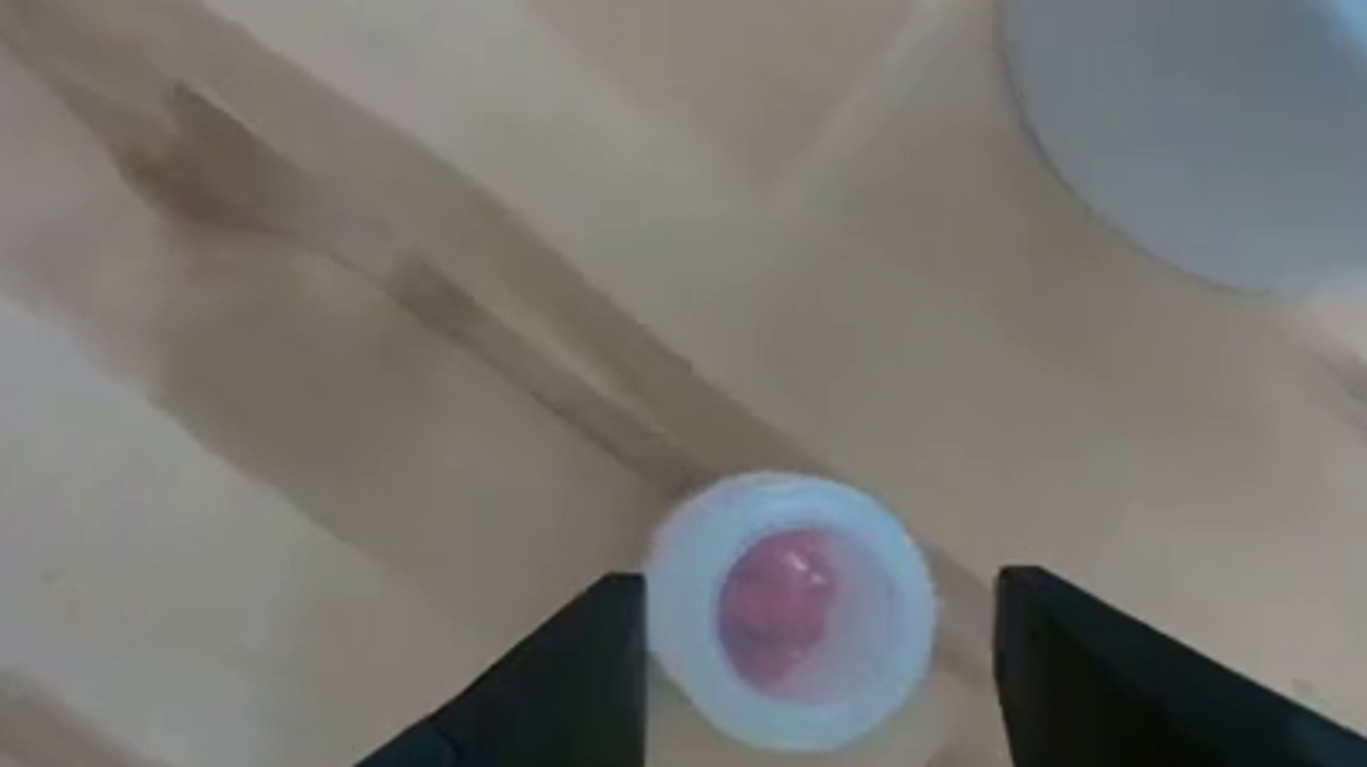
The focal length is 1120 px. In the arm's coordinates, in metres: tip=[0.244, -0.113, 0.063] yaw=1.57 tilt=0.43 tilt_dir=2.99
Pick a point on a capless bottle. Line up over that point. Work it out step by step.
Capless bottle: pixel (789, 611)
Going straight down, the gripper lands at: (811, 603)
Offset right in the image ~ -0.003 m
Offset up in the image ~ -0.001 m
Image right, in the arm's axes = (cos(yaw), sin(yaw)) = (cos(1.57), sin(1.57)) = (0.001, 1.000)
Image up, in the arm's axes = (-sin(yaw), cos(yaw)) = (-1.000, 0.001)
Move = offset right * image right + offset up * image up = -0.003 * (0.001, 1.000) + (-0.001) * (-1.000, 0.001) = (0.001, -0.003) m
Goal = tip + move = (0.244, -0.113) + (0.001, -0.003) = (0.245, -0.116) m
Distance to move = sqrt(0.001**2 + (-0.003)**2) = 0.003 m
Lined up to begin with (within 0.02 m)? 0.003 < 0.02, so yes
